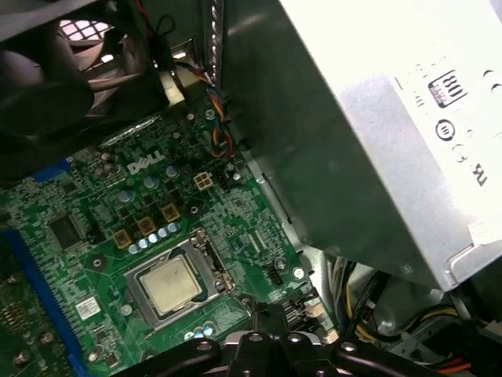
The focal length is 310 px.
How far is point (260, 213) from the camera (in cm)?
22.8
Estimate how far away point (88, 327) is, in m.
0.208
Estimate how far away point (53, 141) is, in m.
0.159
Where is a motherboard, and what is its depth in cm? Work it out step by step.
Location: (149, 247)
Edge pixels: (54, 321), (271, 209)
Size in pixels = sqrt((271 - 54)**2 + (321 - 209)**2) = 244 px
Actual size ~ 16.2 cm
Distance from the camera = focal length * actual size / size in pixels = 310 * 16.2 / 244 = 20.6 cm
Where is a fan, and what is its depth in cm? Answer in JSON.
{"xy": [61, 96], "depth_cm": 11.8}
